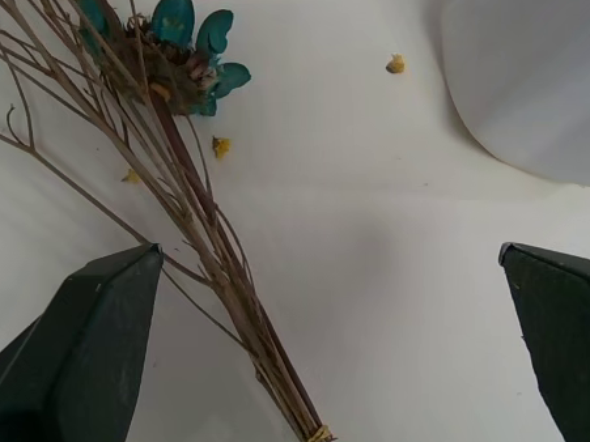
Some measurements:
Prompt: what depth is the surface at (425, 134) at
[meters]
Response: 0.175 m

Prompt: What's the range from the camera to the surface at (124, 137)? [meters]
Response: 0.150 m

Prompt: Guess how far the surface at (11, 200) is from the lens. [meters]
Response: 0.146 m

